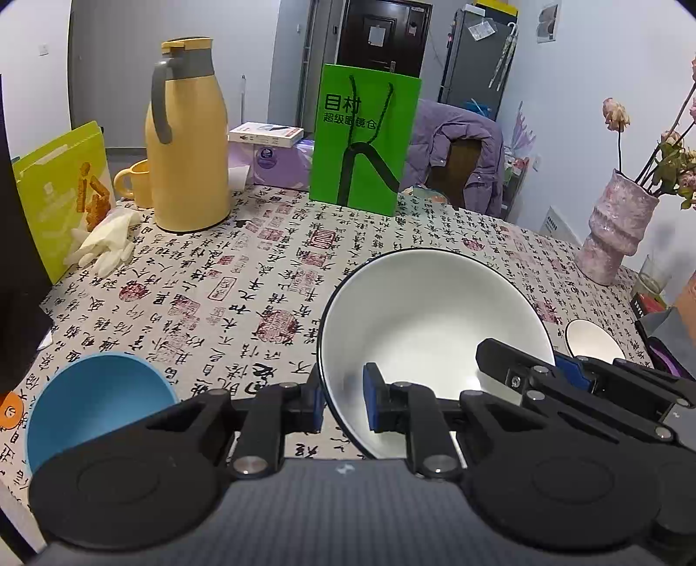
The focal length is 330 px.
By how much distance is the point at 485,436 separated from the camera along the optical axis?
68 millimetres

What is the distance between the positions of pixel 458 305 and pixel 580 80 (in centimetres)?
183.2

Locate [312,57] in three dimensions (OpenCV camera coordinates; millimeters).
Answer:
(-403, -2738, 3113)

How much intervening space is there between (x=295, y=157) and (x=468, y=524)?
0.647 m

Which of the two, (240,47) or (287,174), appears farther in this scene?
(240,47)

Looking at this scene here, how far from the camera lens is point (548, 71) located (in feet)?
4.709

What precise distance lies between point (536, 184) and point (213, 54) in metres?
2.734

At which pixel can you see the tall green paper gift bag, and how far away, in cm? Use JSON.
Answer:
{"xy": [363, 139], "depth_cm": 53.7}

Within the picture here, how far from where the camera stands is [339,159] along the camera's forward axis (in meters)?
0.567

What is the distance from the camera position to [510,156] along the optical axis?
5.992 ft

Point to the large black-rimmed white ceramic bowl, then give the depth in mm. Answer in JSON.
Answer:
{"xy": [431, 305], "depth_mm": 174}

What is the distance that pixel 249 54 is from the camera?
2.108m

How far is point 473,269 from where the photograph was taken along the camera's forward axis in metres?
0.163

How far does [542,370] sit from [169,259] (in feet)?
1.549

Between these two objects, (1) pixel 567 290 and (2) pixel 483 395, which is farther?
(1) pixel 567 290

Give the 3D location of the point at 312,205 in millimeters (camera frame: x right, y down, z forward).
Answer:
(-65, -162, 609)

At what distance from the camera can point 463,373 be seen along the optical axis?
0.165m

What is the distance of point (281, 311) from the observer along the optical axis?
38.1cm

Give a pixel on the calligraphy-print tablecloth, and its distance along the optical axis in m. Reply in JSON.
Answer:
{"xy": [261, 279], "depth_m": 0.423}

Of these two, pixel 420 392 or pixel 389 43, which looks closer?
pixel 420 392
